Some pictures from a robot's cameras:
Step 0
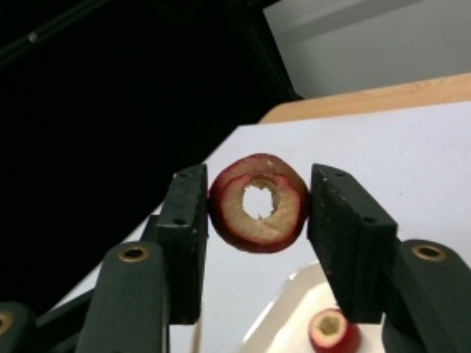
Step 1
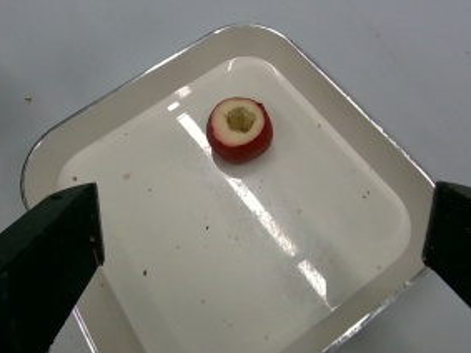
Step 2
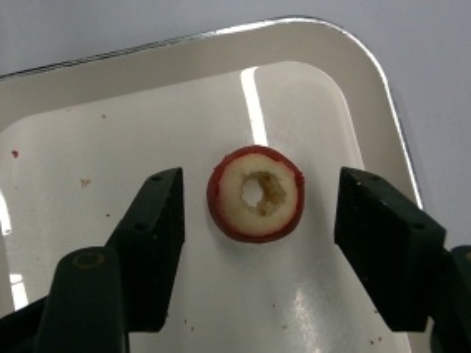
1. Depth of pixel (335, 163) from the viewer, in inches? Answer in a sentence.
The depth is 5.1 inches.
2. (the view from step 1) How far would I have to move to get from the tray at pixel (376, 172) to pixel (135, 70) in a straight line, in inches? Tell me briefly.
5.6 inches or so.
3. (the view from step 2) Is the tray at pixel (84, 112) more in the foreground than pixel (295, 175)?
No.
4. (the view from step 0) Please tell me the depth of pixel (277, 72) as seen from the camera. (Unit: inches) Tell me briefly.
61.3 inches from the camera.
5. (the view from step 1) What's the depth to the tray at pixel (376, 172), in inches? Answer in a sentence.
I'd estimate 6.7 inches.
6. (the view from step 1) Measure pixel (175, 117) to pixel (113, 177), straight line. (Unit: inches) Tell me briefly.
approx 1.8 inches
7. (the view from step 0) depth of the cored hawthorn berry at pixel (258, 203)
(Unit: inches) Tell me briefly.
16.7 inches or so.
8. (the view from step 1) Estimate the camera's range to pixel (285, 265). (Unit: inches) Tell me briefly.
6.2 inches or so.
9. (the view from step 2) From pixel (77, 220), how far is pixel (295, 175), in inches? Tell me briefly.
Approximately 3.0 inches.
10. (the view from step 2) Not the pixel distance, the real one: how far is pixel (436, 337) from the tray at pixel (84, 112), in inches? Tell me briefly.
Close to 4.8 inches.
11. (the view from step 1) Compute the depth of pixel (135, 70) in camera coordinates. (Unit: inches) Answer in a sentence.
It's about 8.2 inches away.
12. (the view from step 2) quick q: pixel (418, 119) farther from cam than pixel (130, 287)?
Yes.
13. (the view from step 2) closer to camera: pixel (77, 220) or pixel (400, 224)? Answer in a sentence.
It's pixel (400, 224).
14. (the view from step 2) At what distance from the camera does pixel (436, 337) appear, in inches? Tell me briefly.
About 2.6 inches.
